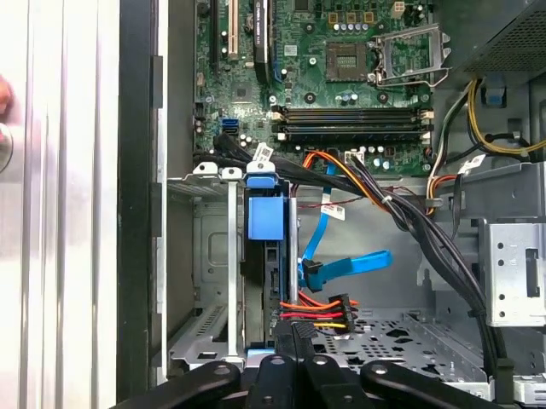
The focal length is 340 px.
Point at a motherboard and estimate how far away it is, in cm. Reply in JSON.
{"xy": [299, 76], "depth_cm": 35.1}
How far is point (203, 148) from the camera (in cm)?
34.8
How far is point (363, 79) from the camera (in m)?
0.35
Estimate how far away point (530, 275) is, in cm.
19.7
